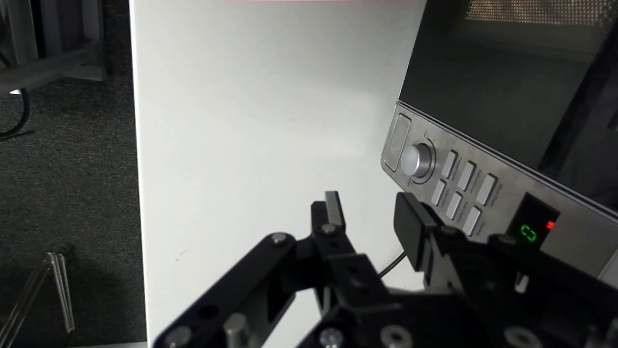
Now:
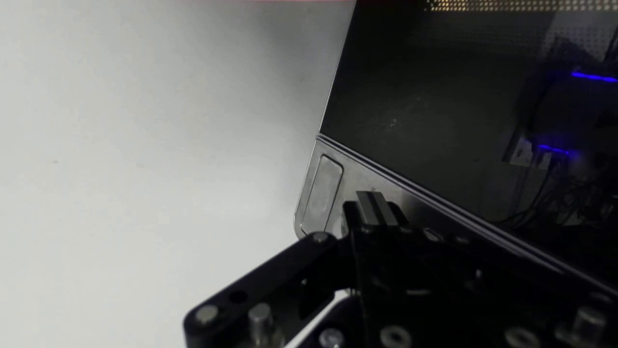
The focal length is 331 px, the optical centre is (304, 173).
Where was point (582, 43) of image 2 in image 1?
[528, 42]
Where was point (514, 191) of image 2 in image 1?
[493, 123]
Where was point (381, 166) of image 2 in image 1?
[432, 117]
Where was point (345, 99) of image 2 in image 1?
[415, 76]
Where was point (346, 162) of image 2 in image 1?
[415, 118]
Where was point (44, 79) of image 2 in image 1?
[254, 75]
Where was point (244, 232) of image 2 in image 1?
[348, 165]
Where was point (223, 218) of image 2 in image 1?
[335, 154]
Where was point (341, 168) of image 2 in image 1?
[410, 121]
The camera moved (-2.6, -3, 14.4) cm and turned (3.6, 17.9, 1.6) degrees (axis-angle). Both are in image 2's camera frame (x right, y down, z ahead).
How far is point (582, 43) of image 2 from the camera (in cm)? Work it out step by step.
In image 1: (528, 42)
Lens distortion: small
Without the rotation = (528, 42) rotated by (-3.6, -17.9, -1.6) degrees = (394, 77)
Shift in x = 394 - 582 = -188 px
Pixels from centre = 394 - 304 = 90 px
Depth = (focal length * move right - pixels from centre * move ahead) / shift = (331 * (-2.6) - 90 * 14.4) / (-188) = (-860.6 - 1296) / (-188) = -2156.6 / (-188) = 11.5 cm
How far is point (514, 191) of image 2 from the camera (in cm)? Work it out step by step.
In image 1: (493, 123)
Lens distortion: small
Without the rotation = (493, 123) rotated by (-3.6, -17.9, -1.6) degrees = (371, 145)
Shift in x = 371 - 514 = -143 px
Pixels from centre = 371 - 304 = 67 px
Depth = (focal length * move right - pixels from centre * move ahead) / shift = (331 * (-2.6) - 67 * 14.4) / (-143) = (-860.6 - 964.8) / (-143) = -1825.4 / (-143) = 12.8 cm
